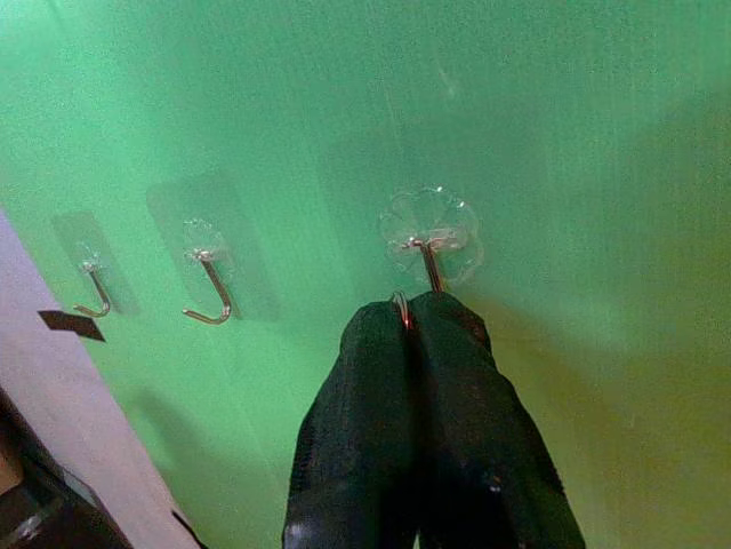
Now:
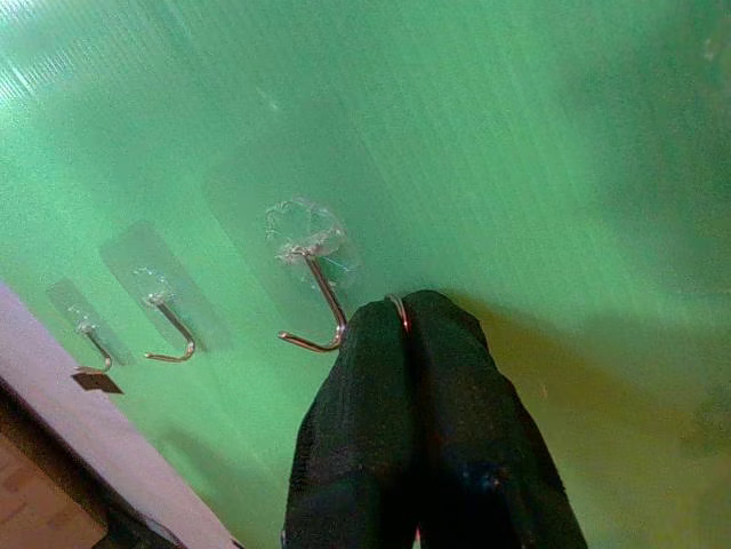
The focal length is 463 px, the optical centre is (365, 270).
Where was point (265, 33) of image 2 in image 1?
[479, 17]
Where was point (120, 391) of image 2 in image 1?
[102, 339]
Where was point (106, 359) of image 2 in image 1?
[104, 303]
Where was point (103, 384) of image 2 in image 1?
[81, 328]
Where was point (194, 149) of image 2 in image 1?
[330, 112]
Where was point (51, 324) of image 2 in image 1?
[41, 254]
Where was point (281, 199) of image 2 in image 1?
[415, 185]
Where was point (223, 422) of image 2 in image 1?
[223, 393]
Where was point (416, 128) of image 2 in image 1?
[612, 150]
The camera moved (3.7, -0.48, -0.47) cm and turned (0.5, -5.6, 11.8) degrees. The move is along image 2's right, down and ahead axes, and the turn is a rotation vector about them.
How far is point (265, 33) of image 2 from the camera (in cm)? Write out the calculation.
Same point in image 1: (479, 17)
Lens distortion: small
Without the rotation = (479, 17) rotated by (-0.5, 5.6, -11.8) degrees = (472, -7)
Shift in x = 472 - 265 = 207 px
Pixels from centre = 472 - 365 = 107 px
Depth = (focal length · move right - pixels from centre · move ahead) / shift = (463 · 3.7 - 107 · (-0.47)) / 207 = (1713.1 - (-50.29)) / 207 = 1763.39 / 207 = 8.5 cm
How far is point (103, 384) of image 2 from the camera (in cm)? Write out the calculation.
Same point in image 1: (81, 328)
Lens distortion: small
Without the rotation = (81, 328) rotated by (-0.5, 5.6, -11.8) degrees = (156, 379)
Shift in x = 156 - 103 = 53 px
Pixels from centre = 156 - 365 = -209 px
Depth = (focal length · move right - pixels from centre · move ahead) / shift = (463 · 3.7 - (-209) · (-0.47)) / 53 = (1713.1 - 98.23) / 53 = 1614.87 / 53 = 30.5 cm
